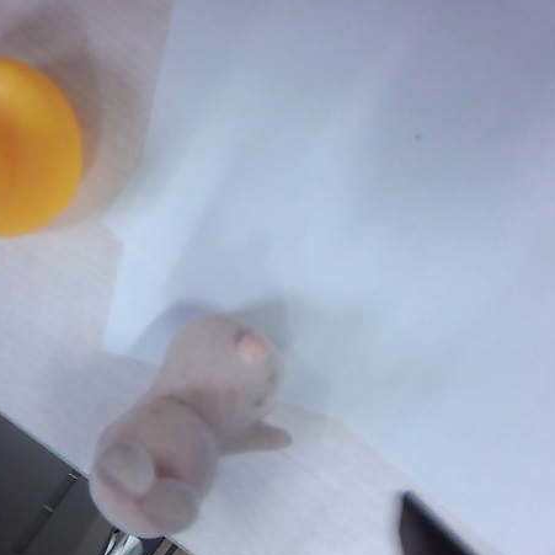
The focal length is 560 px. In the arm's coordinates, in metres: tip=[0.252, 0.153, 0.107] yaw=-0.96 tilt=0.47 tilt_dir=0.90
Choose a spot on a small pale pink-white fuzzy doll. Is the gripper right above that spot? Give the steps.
Small pale pink-white fuzzy doll: pixel (209, 396)
Spot straight below the gripper: (220, 423)
Offset right in the image: about -0.004 m
Offset up in the image: about 0.005 m
Image right, in the arm's axes = (cos(yaw), sin(yaw)) = (cos(-0.96), sin(-0.96)) = (0.574, -0.819)
Image up, in the arm's axes = (-sin(yaw), cos(yaw)) = (0.819, 0.574)
Move = offset right * image right + offset up * image up = -0.004 * (0.574, -0.819) + 0.005 * (0.819, 0.574) = (0.002, 0.006) m
Target = tip + move = (0.252, 0.153) + (0.002, 0.006) = (0.254, 0.159) m
Length of the move = sqrt(0.002^2 + 0.006^2) = 0.006 m
Lined up (within 0.02 m)? 0.006 < 0.02, so yes
